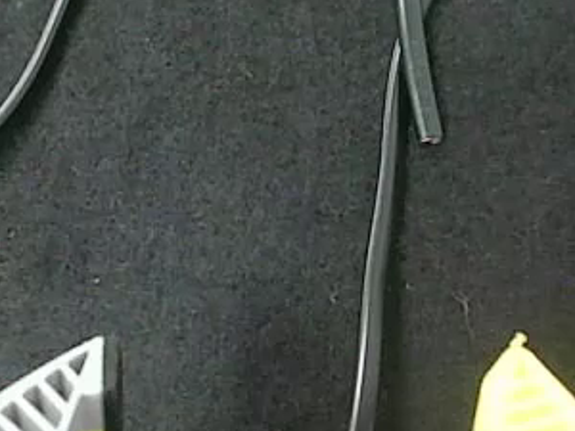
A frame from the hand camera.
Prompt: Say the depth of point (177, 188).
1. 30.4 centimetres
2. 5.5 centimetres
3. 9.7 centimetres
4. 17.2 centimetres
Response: 4.

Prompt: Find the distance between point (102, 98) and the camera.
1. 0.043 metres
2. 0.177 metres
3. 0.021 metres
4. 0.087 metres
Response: 2.

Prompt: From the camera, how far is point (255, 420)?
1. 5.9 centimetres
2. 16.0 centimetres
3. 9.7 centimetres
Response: 2.

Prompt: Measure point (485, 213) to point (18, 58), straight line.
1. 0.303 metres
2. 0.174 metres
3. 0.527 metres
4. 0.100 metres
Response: 4.

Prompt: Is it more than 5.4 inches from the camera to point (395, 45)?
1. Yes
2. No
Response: 1.

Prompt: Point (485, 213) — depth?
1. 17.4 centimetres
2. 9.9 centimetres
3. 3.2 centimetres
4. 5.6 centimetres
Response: 1.

